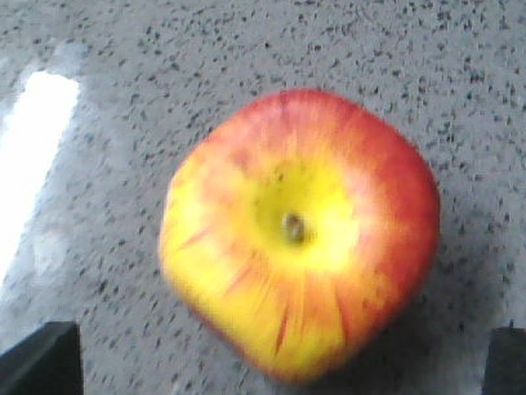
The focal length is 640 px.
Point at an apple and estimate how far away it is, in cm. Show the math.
Location: (299, 238)
Opposite edges: (204, 322), (396, 130)
Apparent span = sqrt((396 - 204)^2 + (322 - 130)^2) = 272 px
Actual span: about 6.9 cm
Depth = focal length * actual span / apparent span = 640 * 6.9 / 272 = 16.2 cm
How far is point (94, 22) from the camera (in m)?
0.238
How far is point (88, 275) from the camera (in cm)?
21.4
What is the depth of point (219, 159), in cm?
16.1
